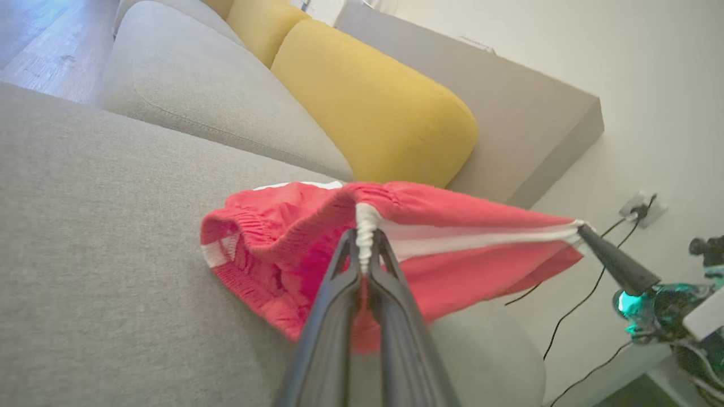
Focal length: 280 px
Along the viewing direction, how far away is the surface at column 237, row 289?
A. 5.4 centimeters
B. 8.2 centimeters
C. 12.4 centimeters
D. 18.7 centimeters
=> D
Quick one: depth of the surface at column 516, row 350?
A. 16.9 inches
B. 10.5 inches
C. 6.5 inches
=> A
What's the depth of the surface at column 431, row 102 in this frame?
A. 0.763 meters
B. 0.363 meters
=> A
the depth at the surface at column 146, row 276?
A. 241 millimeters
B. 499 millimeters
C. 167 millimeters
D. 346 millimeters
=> C
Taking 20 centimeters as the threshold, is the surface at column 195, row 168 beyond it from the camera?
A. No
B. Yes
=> B
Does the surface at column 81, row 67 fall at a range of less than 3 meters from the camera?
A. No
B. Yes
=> B
